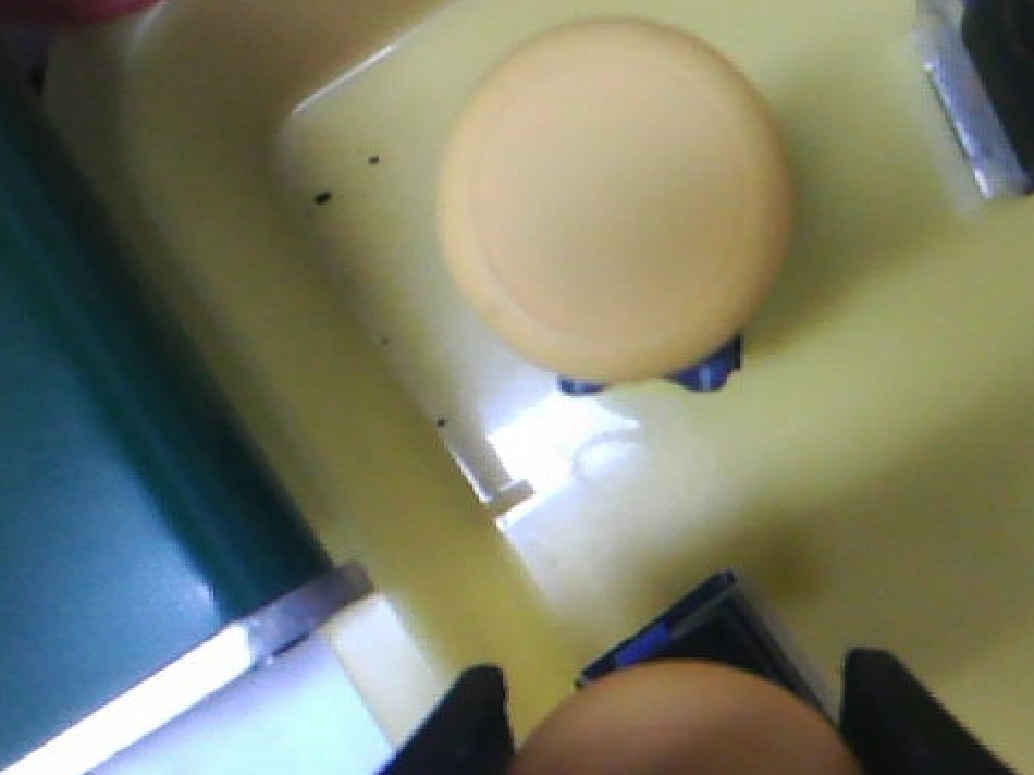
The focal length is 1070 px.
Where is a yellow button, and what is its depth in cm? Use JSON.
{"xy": [614, 188], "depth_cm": 11.3}
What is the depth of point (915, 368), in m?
0.19
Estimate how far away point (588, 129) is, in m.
0.11
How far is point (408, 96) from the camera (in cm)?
19.1
